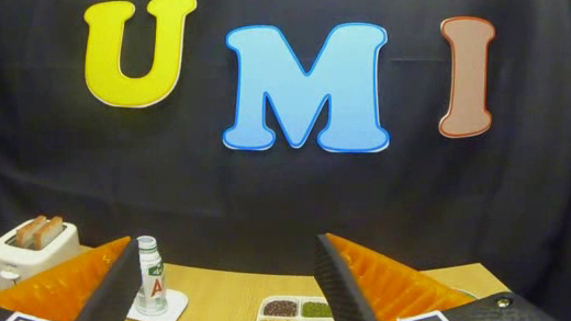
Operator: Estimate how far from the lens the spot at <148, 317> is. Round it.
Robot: About 0.58 meters from the camera.
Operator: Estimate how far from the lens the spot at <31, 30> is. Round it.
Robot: About 0.73 meters from the camera.
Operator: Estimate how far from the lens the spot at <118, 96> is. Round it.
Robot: About 0.75 meters from the camera.
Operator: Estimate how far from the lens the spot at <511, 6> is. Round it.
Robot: About 0.62 meters from the camera.
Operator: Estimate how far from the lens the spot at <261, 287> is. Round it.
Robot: About 0.76 meters from the camera.
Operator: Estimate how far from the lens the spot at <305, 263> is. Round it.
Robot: About 0.81 meters from the camera.
